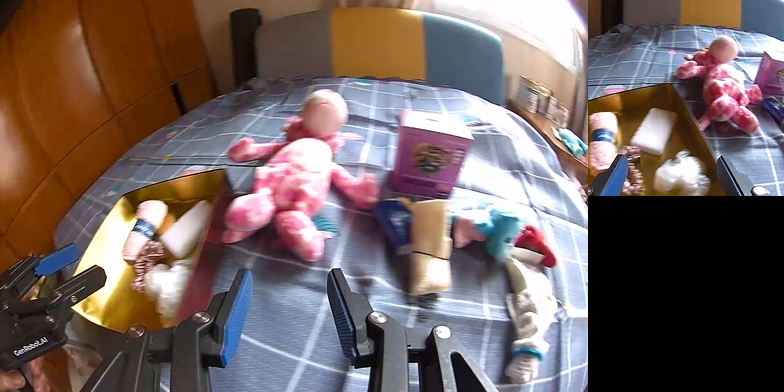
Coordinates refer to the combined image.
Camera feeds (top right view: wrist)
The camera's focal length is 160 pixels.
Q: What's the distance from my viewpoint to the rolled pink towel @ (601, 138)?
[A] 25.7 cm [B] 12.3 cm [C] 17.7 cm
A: A
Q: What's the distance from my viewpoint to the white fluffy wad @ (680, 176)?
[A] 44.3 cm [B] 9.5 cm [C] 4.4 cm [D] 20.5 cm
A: D
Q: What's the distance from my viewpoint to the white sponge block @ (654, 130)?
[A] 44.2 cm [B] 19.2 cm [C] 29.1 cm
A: C
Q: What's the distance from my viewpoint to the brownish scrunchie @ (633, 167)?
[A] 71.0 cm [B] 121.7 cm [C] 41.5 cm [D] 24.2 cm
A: D
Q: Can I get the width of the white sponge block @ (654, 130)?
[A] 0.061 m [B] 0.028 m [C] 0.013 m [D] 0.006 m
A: A
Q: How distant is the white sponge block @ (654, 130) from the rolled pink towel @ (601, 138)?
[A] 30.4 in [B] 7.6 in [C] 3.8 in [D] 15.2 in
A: C
